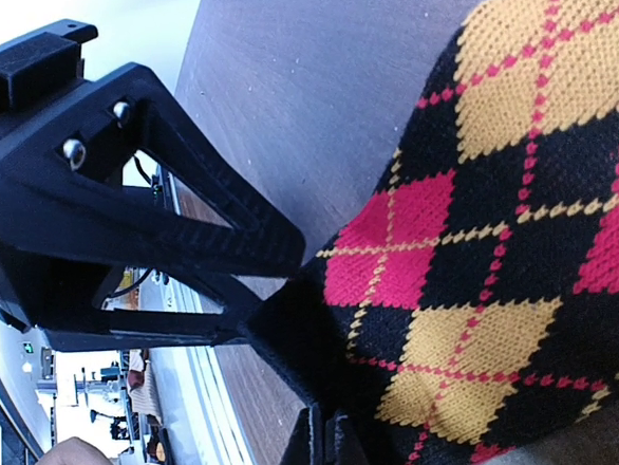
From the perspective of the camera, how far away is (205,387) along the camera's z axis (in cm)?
26.5

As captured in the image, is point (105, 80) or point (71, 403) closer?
point (105, 80)

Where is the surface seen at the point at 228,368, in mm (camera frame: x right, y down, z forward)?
(-52, 87, 216)

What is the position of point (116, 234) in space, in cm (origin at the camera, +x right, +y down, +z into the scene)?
(-4.2, 0.0, 7.1)

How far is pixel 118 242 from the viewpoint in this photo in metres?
0.07

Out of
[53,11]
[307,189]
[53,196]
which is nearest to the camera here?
[53,196]

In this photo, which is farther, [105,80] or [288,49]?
[288,49]

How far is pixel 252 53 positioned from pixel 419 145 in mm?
170

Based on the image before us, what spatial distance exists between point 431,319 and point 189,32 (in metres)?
0.57

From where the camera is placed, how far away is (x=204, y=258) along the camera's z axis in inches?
3.21

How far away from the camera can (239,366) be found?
0.20 metres

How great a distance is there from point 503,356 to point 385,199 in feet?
0.16

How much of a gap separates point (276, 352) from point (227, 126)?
0.591ft

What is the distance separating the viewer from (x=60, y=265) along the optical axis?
104mm

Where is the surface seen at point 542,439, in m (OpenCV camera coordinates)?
(0.048, 0.043, 0.055)

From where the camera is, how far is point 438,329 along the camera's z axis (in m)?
0.08

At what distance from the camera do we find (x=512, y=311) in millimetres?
61

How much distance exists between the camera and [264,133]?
0.591ft

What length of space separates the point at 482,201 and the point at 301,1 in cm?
14.6

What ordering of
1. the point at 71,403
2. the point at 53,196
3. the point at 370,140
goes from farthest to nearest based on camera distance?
the point at 71,403
the point at 370,140
the point at 53,196

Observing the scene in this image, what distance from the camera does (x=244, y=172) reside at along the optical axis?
201 millimetres

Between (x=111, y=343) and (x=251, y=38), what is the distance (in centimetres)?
20.0

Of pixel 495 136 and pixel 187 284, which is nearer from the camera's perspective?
pixel 495 136
